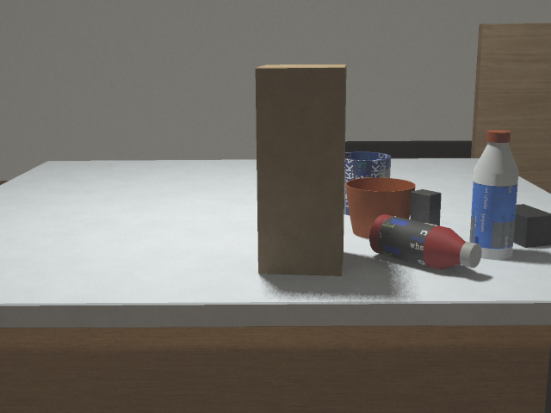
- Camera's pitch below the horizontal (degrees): 14
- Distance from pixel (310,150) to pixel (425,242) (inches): 7
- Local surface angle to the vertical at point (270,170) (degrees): 0
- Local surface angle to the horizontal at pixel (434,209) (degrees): 90
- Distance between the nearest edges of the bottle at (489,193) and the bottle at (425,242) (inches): 2
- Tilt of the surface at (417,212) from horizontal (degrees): 90
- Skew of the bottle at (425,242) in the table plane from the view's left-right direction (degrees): 46
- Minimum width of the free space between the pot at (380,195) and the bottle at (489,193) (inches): 4
